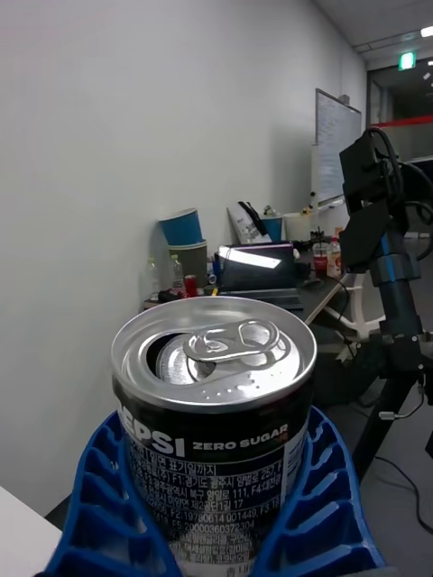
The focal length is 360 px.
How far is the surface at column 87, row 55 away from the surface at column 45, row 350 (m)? About 1.103m
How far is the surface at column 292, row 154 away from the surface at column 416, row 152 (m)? About 3.387m
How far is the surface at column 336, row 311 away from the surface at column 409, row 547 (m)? About 1.108m
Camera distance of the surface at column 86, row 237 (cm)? About 138.0cm
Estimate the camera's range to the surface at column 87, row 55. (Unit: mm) About 1302mm
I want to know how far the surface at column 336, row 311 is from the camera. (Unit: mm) About 1980mm
